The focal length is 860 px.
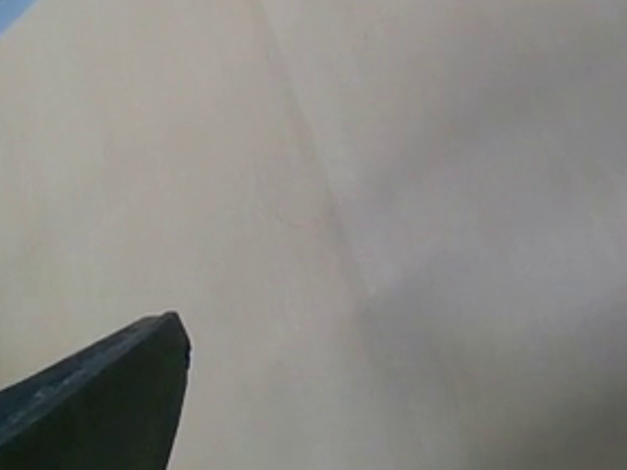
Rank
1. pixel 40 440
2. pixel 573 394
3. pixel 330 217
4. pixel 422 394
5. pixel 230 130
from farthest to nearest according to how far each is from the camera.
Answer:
1. pixel 230 130
2. pixel 330 217
3. pixel 422 394
4. pixel 573 394
5. pixel 40 440

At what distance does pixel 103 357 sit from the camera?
0.126m

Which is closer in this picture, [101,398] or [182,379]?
[101,398]

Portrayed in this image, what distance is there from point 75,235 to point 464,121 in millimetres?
124

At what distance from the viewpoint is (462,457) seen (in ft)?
0.543

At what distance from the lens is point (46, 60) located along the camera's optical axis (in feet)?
0.890

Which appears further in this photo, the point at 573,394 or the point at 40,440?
the point at 573,394

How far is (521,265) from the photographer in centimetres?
16.3

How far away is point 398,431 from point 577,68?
82 mm

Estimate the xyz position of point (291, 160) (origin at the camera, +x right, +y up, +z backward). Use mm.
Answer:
(-5, 17, -204)

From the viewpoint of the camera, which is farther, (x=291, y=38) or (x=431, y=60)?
(x=291, y=38)

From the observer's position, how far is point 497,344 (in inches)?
6.46

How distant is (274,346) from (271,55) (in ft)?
0.231

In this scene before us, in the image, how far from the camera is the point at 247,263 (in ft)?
0.684

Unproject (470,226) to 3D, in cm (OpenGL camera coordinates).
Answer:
(3.2, 0.2, -17.1)

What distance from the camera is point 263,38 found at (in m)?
0.216

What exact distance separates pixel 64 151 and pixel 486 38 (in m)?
0.137

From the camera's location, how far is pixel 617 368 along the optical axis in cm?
14.8

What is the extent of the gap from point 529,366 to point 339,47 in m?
0.087

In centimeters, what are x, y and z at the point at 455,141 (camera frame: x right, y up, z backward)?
(3.0, 2.0, -17.6)

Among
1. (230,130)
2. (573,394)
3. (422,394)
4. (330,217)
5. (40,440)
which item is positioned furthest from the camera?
(230,130)

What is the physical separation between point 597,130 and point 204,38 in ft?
0.372

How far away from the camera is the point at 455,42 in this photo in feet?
0.590
